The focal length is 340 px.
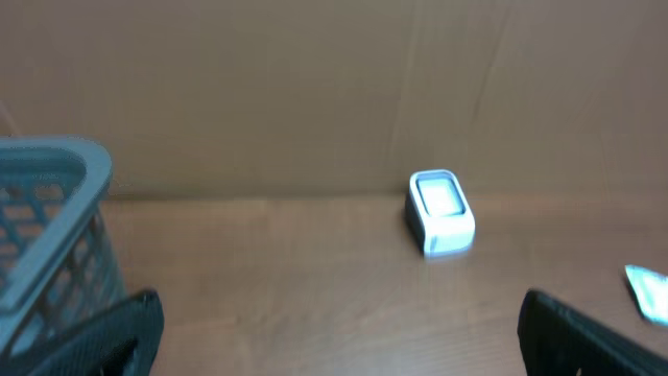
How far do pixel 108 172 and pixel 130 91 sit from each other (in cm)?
33.3

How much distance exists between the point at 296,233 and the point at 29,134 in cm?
47.8

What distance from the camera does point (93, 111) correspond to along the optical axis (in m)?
0.544

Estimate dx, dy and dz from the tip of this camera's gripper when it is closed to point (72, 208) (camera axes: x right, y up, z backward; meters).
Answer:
(-0.182, 0.020, -0.138)

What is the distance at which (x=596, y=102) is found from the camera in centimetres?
59.8

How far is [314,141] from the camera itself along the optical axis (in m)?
0.607

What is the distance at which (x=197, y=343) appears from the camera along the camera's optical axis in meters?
0.439

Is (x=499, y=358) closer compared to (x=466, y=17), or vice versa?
(x=499, y=358)

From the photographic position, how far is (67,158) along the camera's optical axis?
0.282m

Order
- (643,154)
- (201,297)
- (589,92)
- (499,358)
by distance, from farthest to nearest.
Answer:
(643,154) > (589,92) > (201,297) > (499,358)

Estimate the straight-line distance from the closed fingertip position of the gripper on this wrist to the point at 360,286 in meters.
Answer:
0.441

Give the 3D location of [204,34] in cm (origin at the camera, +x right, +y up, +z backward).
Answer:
(-19.0, 22.2, -48.5)

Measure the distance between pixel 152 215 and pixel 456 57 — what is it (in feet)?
1.939

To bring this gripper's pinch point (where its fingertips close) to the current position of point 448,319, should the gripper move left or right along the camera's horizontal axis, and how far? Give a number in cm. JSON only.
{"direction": "right", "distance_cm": 16.2}

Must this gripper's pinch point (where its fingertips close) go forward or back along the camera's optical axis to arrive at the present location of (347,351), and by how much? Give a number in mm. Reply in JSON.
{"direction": "forward", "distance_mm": 344}

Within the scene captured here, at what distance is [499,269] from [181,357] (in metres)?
0.488

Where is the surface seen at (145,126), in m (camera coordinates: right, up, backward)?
(-0.321, 0.105, -0.568)

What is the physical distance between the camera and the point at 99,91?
526 mm

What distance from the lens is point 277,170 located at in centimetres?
64.0

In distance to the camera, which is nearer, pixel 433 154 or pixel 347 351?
pixel 347 351

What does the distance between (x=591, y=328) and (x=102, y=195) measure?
0.969 feet

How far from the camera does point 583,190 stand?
0.729 meters

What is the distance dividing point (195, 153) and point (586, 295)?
0.686 metres

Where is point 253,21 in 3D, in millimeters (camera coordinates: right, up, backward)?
(-117, 238, -479)

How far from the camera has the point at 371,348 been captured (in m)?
0.443

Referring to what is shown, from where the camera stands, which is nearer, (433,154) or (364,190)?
(433,154)

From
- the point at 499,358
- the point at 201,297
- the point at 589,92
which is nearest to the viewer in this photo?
the point at 499,358
